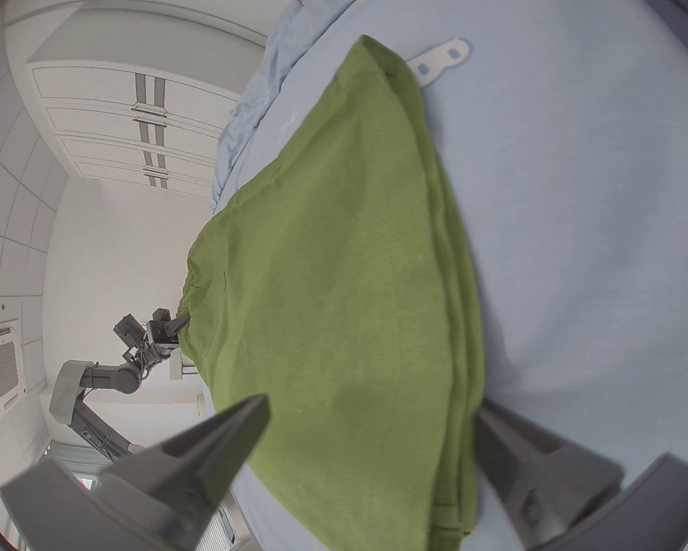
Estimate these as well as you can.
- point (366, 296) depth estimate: 0.095 m.
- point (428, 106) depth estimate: 0.091 m.
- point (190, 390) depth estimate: 2.798 m.
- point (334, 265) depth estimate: 0.111 m.
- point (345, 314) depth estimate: 0.101 m.
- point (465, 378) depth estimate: 0.064 m.
